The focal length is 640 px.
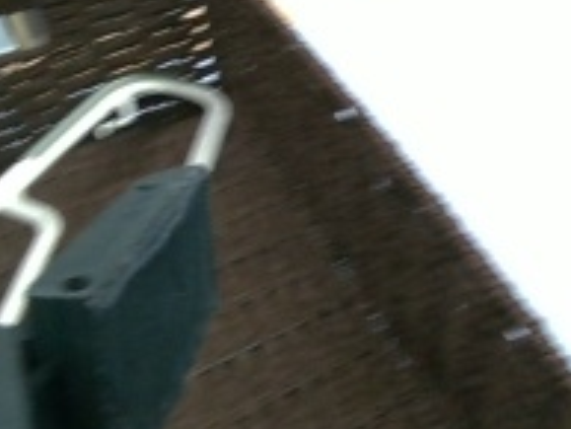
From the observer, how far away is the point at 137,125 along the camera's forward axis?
0.407 metres

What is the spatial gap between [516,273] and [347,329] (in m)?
0.093

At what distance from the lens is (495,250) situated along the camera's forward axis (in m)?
0.328

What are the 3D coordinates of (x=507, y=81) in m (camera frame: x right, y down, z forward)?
(0.153, -0.092, 0.423)

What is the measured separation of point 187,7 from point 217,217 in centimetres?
12.6

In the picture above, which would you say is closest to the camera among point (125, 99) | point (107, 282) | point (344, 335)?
point (107, 282)

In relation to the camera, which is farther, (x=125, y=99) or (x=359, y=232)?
(x=125, y=99)

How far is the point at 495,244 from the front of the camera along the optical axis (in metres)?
0.332

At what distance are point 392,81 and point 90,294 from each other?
0.388 meters

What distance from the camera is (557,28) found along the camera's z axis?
1.519ft

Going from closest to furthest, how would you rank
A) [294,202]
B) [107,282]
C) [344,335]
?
1. [107,282]
2. [344,335]
3. [294,202]

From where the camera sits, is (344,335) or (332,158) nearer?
(332,158)

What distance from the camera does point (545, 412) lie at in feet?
0.545

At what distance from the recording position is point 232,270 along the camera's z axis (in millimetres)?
328

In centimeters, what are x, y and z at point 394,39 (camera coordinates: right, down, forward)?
(8.2, -13.0, 46.6)

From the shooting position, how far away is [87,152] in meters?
0.396

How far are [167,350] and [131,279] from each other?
0.014 meters

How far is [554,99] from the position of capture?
407 mm

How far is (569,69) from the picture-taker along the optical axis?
0.429 metres

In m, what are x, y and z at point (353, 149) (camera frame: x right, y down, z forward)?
(0.026, -0.024, 0.238)

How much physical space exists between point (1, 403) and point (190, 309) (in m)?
0.033

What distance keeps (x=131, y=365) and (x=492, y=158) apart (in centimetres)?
33.5

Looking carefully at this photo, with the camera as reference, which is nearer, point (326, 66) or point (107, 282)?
point (107, 282)
